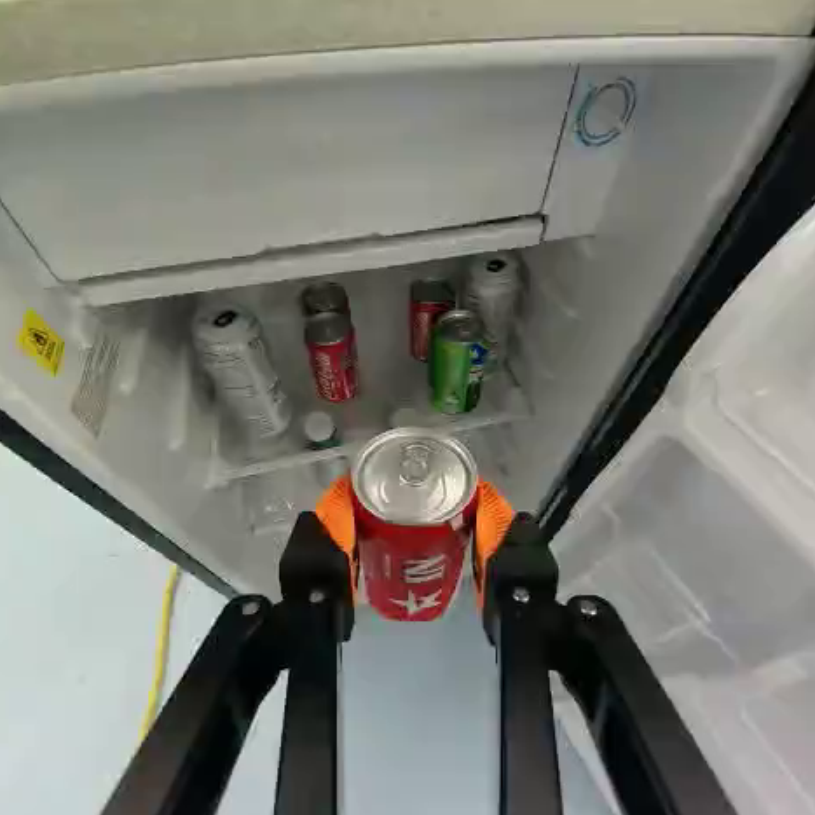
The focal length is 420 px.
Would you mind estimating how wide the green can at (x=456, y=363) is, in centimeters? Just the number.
6.4
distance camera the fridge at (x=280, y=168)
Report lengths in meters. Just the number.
0.236
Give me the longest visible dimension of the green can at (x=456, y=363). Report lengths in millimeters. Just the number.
125
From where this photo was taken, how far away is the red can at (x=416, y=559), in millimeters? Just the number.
182
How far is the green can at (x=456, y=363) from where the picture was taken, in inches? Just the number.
17.9
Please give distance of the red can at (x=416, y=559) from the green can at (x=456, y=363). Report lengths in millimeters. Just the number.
305
